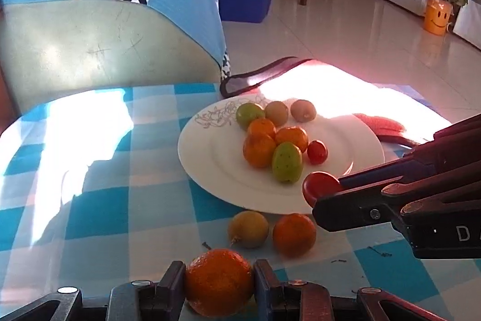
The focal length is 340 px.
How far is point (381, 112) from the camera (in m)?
0.361
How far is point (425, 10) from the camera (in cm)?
202.9
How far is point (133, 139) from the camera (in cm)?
36.6
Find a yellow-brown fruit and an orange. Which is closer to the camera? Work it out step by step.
Yellow-brown fruit: at (249, 229), depth ≈ 24.3 cm
Orange: at (219, 282), depth ≈ 13.3 cm
Compare the depths: 13.3 < 24.3
Answer: orange
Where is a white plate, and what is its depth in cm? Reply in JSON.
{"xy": [203, 163], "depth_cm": 31.1}
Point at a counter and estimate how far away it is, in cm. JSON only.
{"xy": [112, 218], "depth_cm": 27.8}
